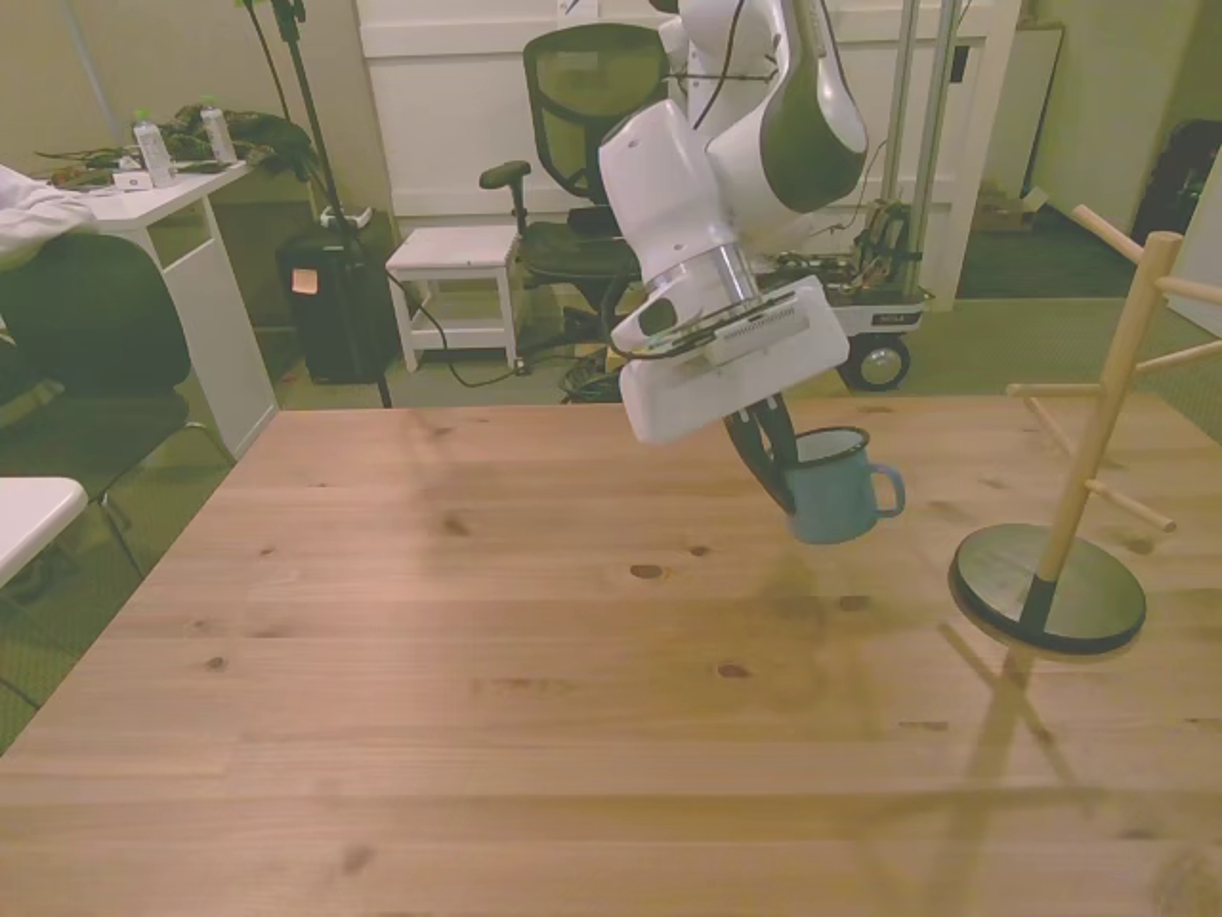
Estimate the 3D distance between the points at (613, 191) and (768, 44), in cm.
25.2
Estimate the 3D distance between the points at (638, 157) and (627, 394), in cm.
18.4
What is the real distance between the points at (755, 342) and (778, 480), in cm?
11.7
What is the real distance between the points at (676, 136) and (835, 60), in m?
0.17
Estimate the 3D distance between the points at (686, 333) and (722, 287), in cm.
4.5
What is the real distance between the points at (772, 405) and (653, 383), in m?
0.11
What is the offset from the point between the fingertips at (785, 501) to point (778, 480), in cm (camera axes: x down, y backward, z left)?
-1.9, 1.3, 1.0
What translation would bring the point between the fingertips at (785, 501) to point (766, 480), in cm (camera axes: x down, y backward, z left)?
-1.8, 1.0, 1.9
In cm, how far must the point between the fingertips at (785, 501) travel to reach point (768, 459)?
4.3
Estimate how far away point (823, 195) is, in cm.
59.5
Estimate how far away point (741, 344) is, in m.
0.62
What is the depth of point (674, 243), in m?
0.59
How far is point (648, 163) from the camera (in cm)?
58.2
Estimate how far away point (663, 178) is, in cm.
58.2
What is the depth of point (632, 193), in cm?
59.2
